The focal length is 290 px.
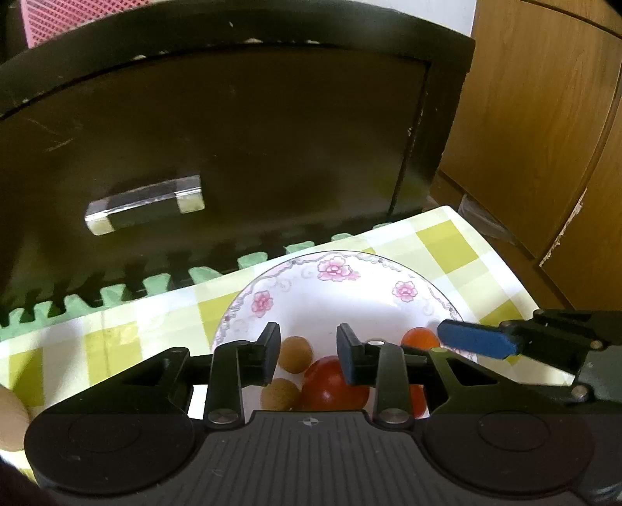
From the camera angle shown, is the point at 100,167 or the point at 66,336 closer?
the point at 100,167

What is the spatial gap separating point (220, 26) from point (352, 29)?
0.086 metres

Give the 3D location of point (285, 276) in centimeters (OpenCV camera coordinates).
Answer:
(-1.9, 1.0, 22.2)

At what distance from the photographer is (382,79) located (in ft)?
0.607

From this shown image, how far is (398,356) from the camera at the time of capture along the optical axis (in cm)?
9.2

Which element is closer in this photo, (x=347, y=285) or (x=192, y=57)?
(x=192, y=57)

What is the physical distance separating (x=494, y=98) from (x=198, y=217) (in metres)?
0.754

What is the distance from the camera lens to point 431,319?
214 millimetres

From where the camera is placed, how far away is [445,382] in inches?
2.82

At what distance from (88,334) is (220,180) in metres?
0.177

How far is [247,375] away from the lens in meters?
0.102

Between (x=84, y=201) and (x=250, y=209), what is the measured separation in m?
0.138

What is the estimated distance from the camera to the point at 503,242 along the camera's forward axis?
656 mm

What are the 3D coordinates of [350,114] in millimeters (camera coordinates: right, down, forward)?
(30, -114, 201)

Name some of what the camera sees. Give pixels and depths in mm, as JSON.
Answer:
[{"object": "big tomato", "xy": [334, 383], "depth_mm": 156}]

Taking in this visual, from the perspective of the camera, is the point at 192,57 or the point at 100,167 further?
the point at 100,167

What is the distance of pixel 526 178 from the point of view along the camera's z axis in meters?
0.538

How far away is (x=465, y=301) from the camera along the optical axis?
25.0cm
